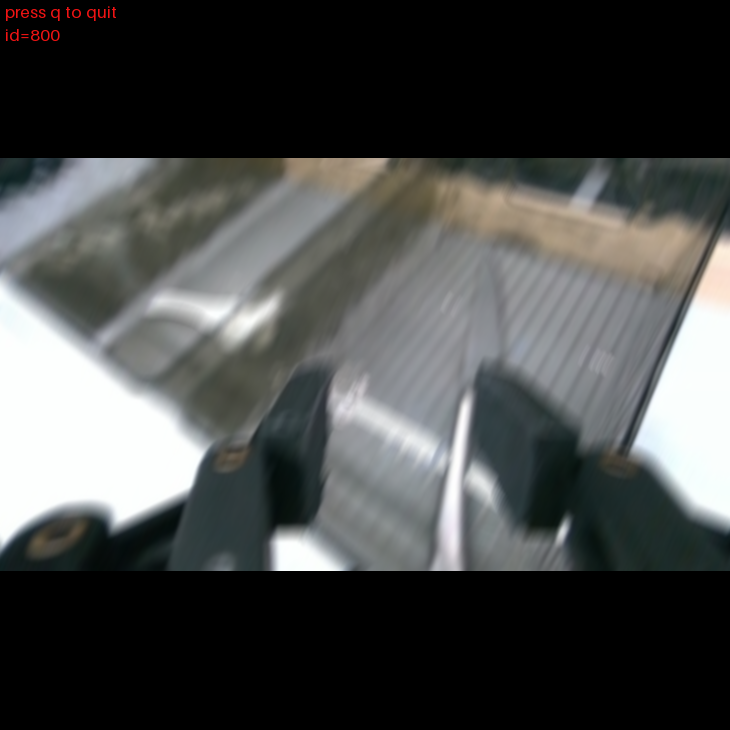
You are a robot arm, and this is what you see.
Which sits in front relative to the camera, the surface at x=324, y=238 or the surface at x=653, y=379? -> surface at x=653, y=379
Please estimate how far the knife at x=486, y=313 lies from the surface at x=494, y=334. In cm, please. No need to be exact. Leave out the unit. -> 2
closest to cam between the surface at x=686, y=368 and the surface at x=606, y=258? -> surface at x=686, y=368
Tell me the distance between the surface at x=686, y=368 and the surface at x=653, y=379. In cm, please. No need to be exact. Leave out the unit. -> 7
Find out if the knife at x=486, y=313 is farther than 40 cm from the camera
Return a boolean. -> false
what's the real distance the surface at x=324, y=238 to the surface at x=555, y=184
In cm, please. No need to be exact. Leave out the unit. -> 16
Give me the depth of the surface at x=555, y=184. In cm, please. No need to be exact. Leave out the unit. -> 25
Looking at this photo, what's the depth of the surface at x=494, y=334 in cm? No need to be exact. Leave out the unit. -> 24
